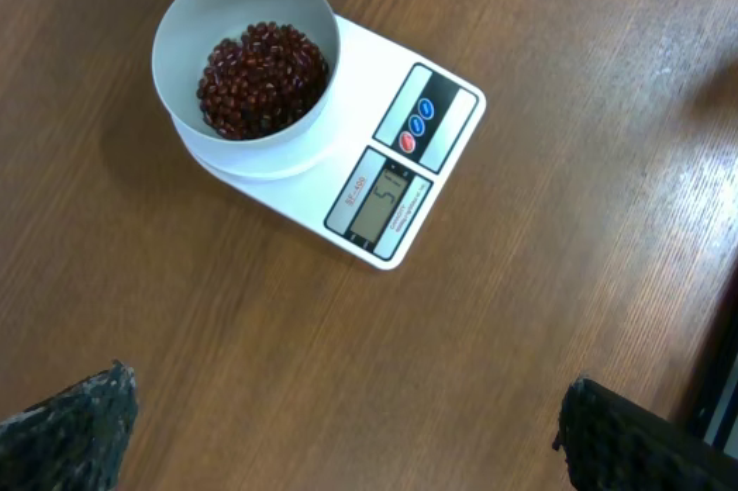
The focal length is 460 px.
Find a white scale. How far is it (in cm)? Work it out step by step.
Pixel: (388, 137)
Edges: (277, 210), (377, 34)
Apparent span = √((377 − 277)² + (210 − 34)²) = 202 px
Real span ≈ 15.3 cm
Distance from the camera = focal length × real span / apparent span = 460 × 15.3 / 202 = 34.8 cm
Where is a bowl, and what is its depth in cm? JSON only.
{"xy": [211, 11], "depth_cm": 31.2}
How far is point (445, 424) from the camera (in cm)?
32.7
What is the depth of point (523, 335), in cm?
33.1
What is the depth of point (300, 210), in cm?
33.1
